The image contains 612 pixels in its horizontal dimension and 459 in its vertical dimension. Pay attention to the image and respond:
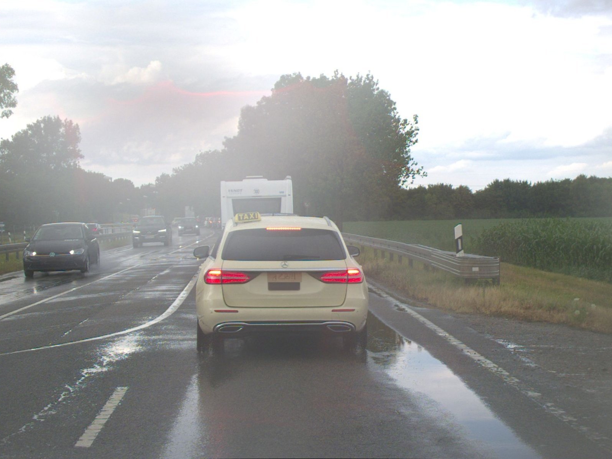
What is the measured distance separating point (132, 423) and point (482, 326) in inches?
341

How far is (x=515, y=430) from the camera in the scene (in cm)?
900

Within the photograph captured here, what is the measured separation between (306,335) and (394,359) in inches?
38.6

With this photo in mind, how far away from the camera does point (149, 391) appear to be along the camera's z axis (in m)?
11.1

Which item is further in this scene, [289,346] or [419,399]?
[289,346]

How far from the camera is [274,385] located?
451 inches

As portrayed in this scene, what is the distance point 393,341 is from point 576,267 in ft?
103

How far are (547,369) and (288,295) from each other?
264cm

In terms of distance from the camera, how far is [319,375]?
40.7ft

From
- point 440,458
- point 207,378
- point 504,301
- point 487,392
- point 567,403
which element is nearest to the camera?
point 440,458

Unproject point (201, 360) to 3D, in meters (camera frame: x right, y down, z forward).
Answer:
(-1.07, 1.34, 13.42)

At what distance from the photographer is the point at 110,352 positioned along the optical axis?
47.9ft

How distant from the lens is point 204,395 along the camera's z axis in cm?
1092

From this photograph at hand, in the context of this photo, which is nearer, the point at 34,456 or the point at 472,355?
the point at 34,456

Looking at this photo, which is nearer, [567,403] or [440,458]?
[440,458]

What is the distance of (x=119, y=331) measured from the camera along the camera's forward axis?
1713 cm

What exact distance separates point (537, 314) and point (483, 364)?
18.2 feet

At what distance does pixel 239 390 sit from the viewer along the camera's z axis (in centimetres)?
1125

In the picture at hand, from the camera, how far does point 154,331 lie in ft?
55.7

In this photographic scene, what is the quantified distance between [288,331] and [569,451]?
16.7 feet

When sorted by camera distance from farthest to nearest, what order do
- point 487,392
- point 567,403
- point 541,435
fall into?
point 487,392 → point 567,403 → point 541,435

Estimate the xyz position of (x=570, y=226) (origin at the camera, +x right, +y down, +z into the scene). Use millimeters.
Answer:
(10018, -126, 49621)

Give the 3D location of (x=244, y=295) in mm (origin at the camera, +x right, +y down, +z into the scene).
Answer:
(-612, 657, 13144)
